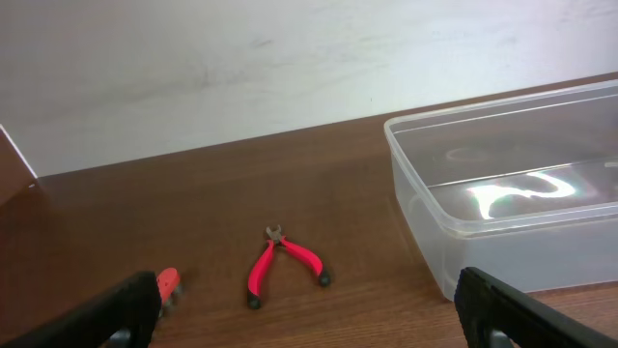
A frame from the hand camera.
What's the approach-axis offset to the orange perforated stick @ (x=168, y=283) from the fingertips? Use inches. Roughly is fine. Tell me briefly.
6 inches along the approach axis.

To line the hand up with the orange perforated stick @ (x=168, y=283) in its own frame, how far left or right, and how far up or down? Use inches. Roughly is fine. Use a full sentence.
Move the gripper 6 inches to the left and 6 inches down.

